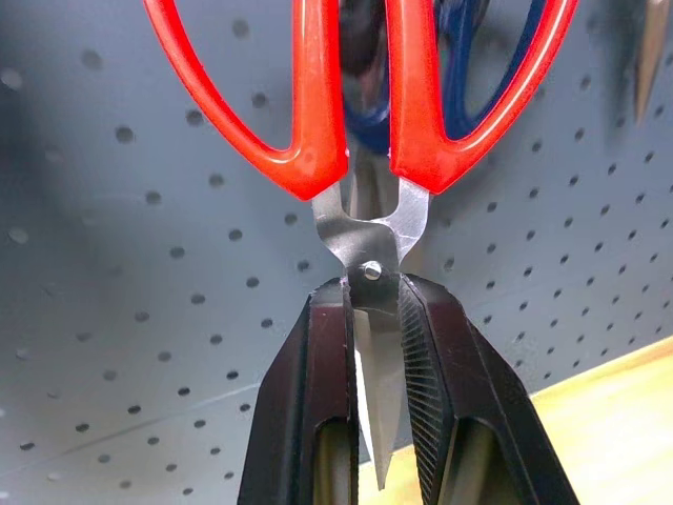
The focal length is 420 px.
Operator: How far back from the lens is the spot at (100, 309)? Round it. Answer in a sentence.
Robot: Its depth is about 7 inches.
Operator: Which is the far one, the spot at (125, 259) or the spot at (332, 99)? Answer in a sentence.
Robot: It's the spot at (125, 259).
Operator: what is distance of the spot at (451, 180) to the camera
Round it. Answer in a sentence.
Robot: I'd say 3 inches.
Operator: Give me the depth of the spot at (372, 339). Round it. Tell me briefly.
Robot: Around 4 inches.
